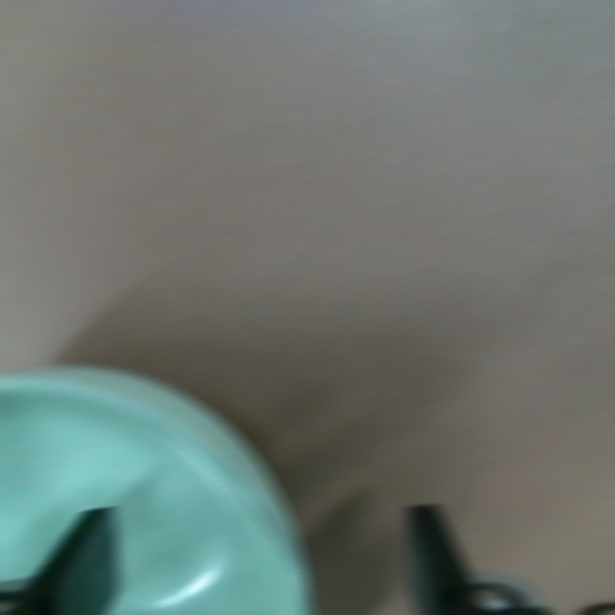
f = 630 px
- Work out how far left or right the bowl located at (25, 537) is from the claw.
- 7.3 cm left
